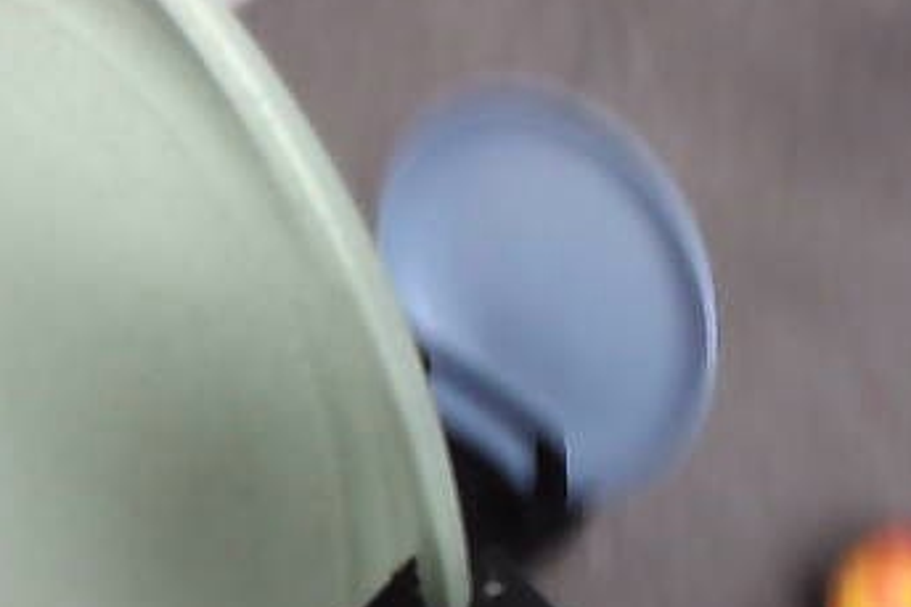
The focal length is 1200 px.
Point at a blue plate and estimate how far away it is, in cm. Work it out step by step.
Pixel: (538, 242)
Endpoints: (485, 89), (628, 485)
Size in pixels = √((628 − 485)² + (485 − 89)²) = 421 px
Physical size ≈ 19.5 cm
Distance = focal length × physical size / size in pixels = 1200 × 19.5 / 421 = 55.6 cm
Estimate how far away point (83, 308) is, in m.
0.16
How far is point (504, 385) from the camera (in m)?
0.58
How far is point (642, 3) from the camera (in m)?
0.80
